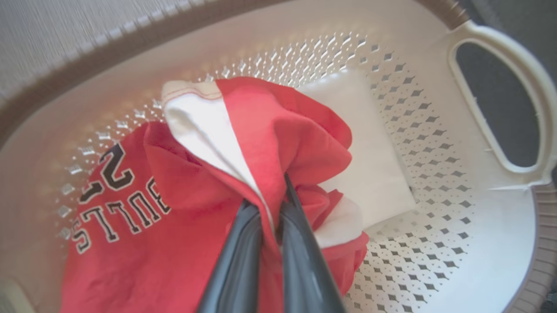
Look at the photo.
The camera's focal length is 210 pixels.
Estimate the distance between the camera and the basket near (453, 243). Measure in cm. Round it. approx. 16 centimetres
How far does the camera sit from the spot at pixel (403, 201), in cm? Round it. approx. 21 centimetres
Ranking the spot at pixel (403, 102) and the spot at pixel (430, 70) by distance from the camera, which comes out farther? the spot at pixel (403, 102)
